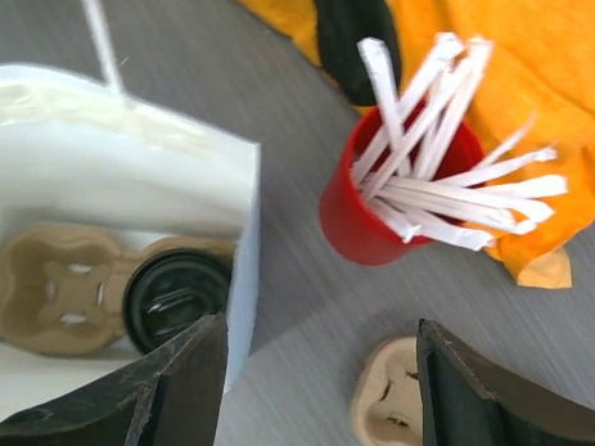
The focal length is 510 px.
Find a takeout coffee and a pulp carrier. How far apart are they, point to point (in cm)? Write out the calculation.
Takeout coffee: pixel (174, 302), depth ~ 34.6 cm
Pulp carrier: pixel (55, 289), depth ~ 45.0 cm
Offset in the image plane ~ 13.9 cm
Depth offset = 45.0 - 34.6 = 10.4 cm
Total distance = sqrt(offset in the image plane**2 + depth offset**2) = sqrt(13.9**2 + 10.4**2) = 17.4 cm
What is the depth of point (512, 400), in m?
0.085
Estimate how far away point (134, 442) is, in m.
0.079
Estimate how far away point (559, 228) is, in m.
0.476
